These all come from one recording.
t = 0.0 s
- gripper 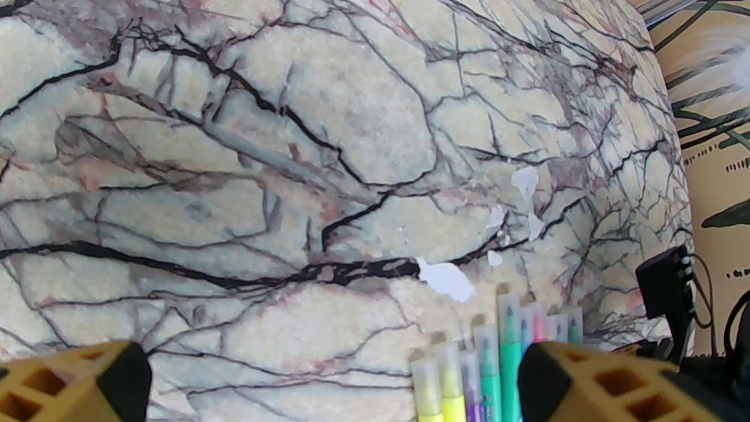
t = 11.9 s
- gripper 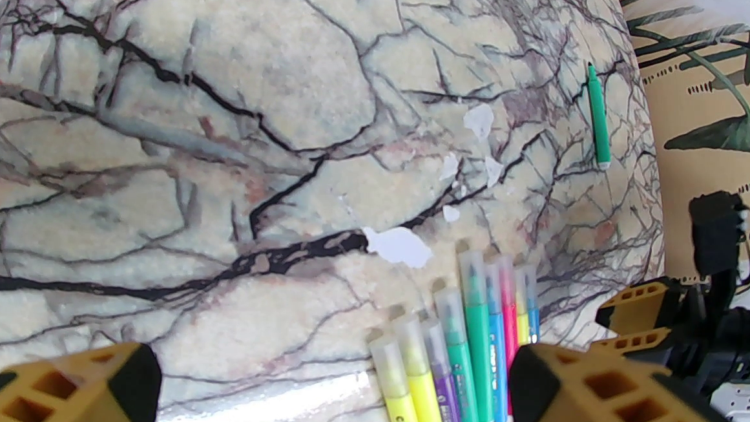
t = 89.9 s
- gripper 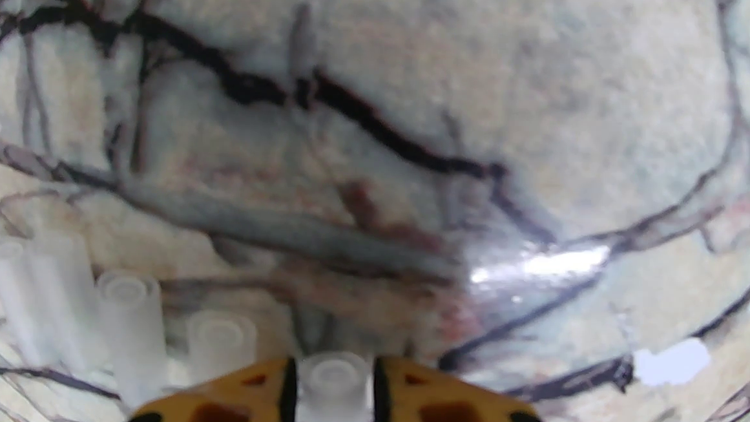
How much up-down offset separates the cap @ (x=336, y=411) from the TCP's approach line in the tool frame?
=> Down by 0.006 m.
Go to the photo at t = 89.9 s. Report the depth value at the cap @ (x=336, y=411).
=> 0.084 m.
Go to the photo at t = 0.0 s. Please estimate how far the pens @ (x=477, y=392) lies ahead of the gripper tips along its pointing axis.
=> 0.074 m.
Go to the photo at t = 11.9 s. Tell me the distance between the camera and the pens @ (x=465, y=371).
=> 0.234 m.
